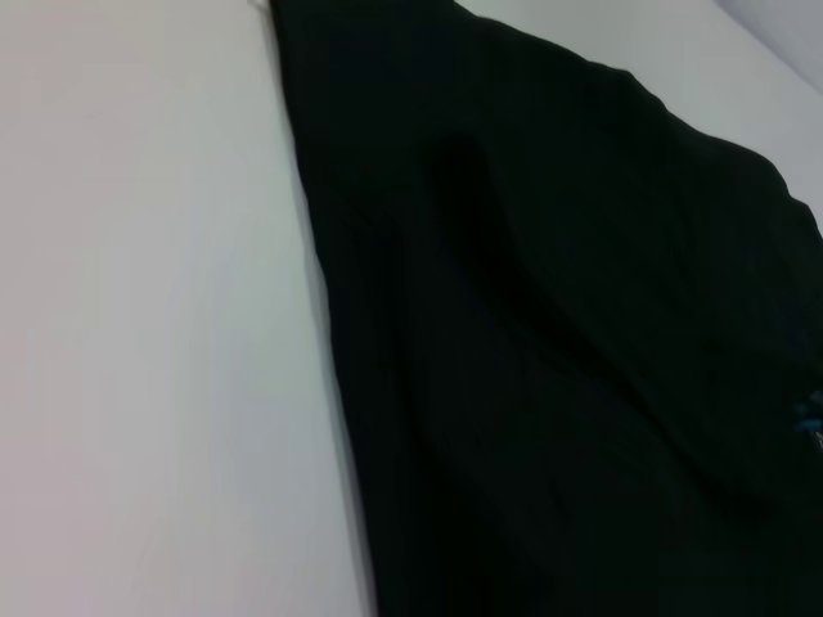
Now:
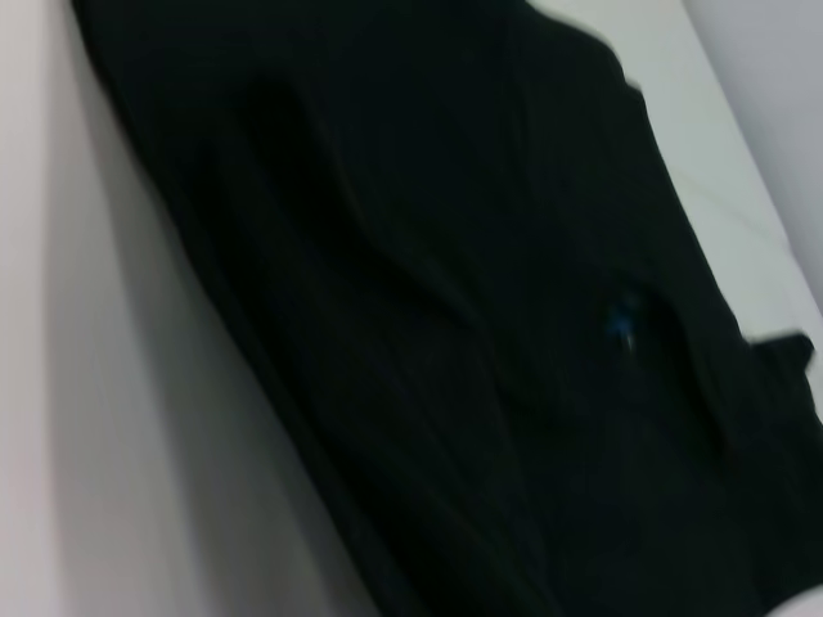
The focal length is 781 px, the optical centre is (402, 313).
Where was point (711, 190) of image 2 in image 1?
out of view
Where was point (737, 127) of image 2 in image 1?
out of view
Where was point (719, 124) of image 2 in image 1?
out of view
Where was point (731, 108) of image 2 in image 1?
out of view
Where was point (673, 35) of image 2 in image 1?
out of view
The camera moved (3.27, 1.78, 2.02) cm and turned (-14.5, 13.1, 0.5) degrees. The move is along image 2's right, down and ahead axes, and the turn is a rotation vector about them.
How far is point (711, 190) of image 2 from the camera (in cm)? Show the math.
Match in image 1: out of view, so can't triangulate
Depth by eye ≈ 72.8 cm
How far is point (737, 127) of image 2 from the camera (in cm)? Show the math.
Match in image 1: out of view, so can't triangulate
Depth by eye ≈ 94.7 cm
